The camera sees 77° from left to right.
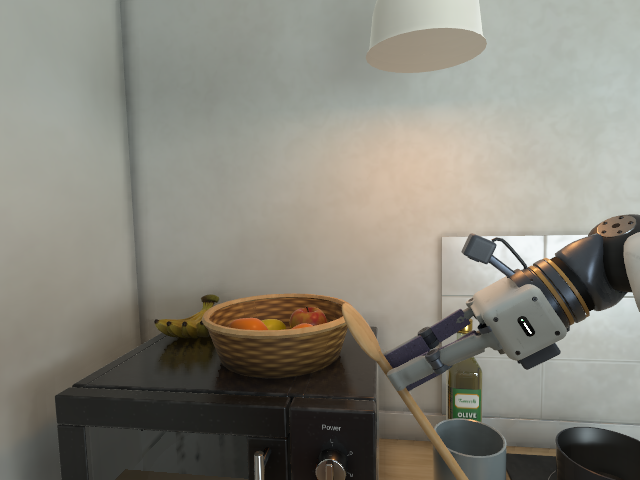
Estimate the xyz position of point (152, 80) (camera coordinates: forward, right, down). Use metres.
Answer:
(0.910, -0.378, -0.360)

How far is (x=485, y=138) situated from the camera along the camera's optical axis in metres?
0.817

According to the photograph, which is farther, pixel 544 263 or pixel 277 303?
pixel 277 303

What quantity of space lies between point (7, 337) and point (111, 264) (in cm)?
26.5

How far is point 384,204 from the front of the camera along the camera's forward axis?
2.813 ft

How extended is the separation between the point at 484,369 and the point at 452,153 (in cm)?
45.7

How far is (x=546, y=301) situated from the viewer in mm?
343

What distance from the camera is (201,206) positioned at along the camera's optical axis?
0.917 meters

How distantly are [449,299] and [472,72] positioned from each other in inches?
18.31

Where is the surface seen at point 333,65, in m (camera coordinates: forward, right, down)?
(0.849, 0.028, -0.368)

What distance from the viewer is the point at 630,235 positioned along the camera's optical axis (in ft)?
1.098

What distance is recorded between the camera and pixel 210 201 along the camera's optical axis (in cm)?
91.3

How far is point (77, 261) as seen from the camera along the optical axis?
0.769 meters

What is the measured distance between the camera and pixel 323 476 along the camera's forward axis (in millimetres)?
494

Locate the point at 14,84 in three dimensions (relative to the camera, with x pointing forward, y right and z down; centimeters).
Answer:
(64.1, -48.6, -24.7)

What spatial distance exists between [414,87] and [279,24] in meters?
0.318

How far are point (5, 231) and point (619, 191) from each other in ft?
3.573

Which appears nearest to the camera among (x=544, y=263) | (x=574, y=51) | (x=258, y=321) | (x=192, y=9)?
(x=544, y=263)

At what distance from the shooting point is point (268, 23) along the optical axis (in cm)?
86.1

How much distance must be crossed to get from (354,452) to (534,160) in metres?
0.649

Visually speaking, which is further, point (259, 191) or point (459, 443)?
point (259, 191)

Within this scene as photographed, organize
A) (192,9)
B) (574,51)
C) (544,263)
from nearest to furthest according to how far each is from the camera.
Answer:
(544,263), (574,51), (192,9)

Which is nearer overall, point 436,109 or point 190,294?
point 436,109
